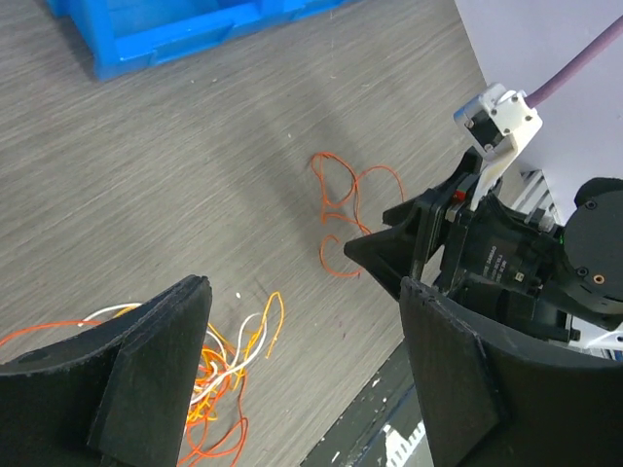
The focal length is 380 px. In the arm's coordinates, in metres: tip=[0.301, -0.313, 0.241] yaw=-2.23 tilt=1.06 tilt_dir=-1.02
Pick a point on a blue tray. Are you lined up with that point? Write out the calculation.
Blue tray: pixel (159, 36)
Where the gripper would land if lowered vertically: (172, 272)
Error right in the image ~ -0.029 m
Error up in the image ~ 0.175 m
Image right, in the arm's axes = (cos(yaw), sin(yaw)) = (cos(-2.23), sin(-2.23)) = (-0.612, -0.790)
Image up, in the arm's axes = (-sin(yaw), cos(yaw)) = (0.790, -0.612)
Move = error right * image right + error up * image up = -0.029 * (-0.612, -0.790) + 0.175 * (0.790, -0.612) = (0.156, -0.084) m
New position = tip + move = (0.301, -0.313) + (0.156, -0.084) = (0.457, -0.397) m
Length of the move = sqrt(0.156**2 + (-0.084)**2) = 0.177 m
Lined up (within 0.02 m)? 0.177 >= 0.02, so no
